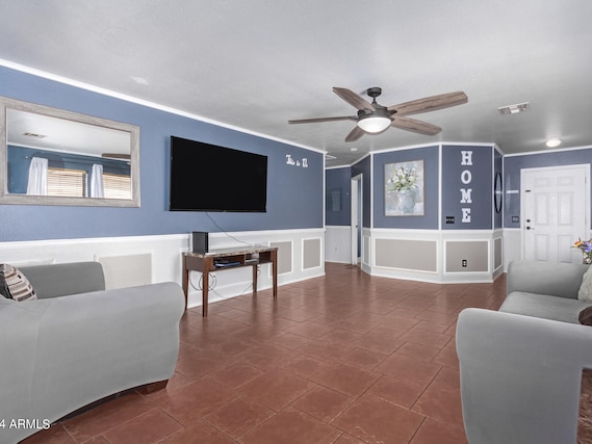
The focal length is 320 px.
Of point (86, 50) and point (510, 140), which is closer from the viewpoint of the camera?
point (86, 50)

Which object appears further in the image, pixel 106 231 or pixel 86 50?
pixel 106 231

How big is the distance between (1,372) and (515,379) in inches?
81.7

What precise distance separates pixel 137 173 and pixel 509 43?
11.7 ft

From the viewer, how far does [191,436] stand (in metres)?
1.67

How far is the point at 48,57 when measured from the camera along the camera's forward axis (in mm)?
2678

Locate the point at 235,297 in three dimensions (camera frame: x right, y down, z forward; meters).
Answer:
(-0.83, 1.05, 4.51)

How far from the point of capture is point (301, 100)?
3.45m

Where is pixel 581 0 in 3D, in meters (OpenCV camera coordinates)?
(1.65, -1.28, 1.79)

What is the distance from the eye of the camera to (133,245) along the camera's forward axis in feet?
11.7

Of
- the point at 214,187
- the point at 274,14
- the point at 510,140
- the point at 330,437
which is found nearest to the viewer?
the point at 330,437

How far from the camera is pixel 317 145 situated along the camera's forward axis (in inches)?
223

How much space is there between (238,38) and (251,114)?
171 cm

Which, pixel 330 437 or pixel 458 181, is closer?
pixel 330 437

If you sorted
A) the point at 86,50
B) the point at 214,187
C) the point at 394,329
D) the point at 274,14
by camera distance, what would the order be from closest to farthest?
1. the point at 274,14
2. the point at 86,50
3. the point at 394,329
4. the point at 214,187

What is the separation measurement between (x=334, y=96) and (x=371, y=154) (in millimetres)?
3175

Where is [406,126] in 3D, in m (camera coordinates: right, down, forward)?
(1.13, -0.98, 3.24)

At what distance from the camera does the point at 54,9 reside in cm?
205

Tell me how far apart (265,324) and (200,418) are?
1.57 meters

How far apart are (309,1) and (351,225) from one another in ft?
19.9

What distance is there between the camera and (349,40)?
89.5 inches

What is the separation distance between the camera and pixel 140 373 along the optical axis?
76.2 inches

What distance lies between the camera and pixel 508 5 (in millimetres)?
1865
